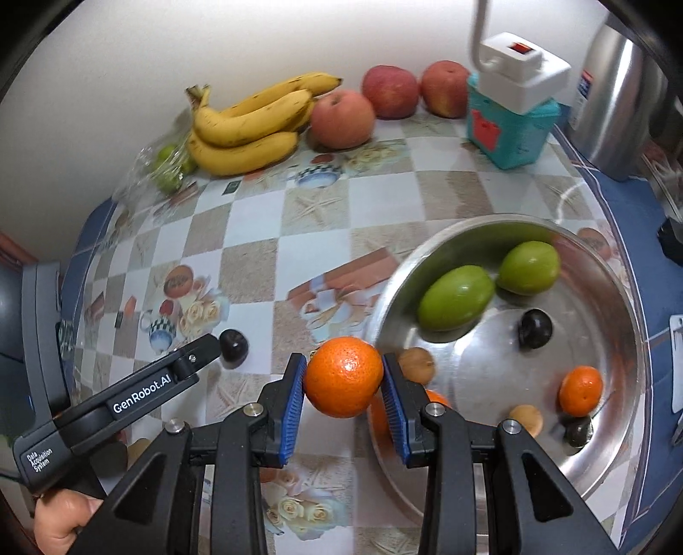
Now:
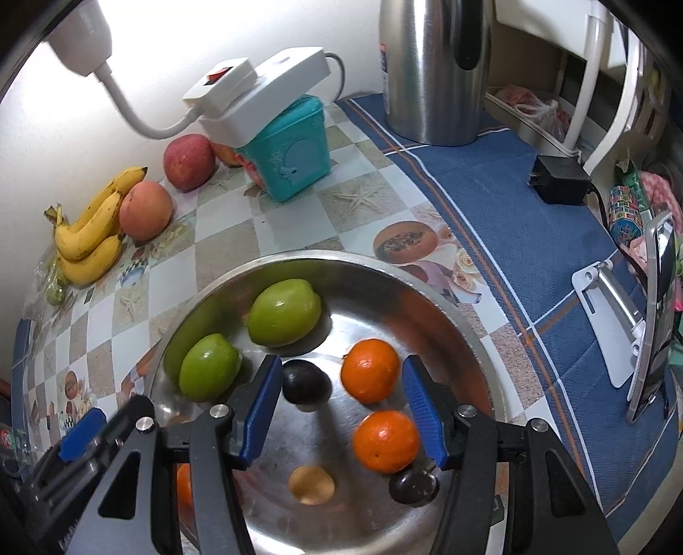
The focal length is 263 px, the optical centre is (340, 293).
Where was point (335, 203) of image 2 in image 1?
[547, 191]
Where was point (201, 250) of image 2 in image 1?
[426, 180]
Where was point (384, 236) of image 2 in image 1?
[582, 235]
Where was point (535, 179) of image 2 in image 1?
[662, 233]
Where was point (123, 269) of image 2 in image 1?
[298, 169]
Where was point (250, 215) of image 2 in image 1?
[473, 168]
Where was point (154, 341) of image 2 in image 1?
[358, 254]
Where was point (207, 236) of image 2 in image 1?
[429, 169]
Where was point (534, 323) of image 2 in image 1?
[649, 339]
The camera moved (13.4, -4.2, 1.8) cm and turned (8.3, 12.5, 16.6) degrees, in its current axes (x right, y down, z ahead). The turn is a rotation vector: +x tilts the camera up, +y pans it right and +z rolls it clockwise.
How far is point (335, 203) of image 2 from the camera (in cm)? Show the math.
Match in image 1: (547, 191)
Lens distortion: too large to triangulate
Estimated depth: about 22.7 cm
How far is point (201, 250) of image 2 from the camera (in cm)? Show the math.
Match in image 1: (426, 180)
Lens distortion: too large to triangulate
Estimated depth: about 22.7 cm
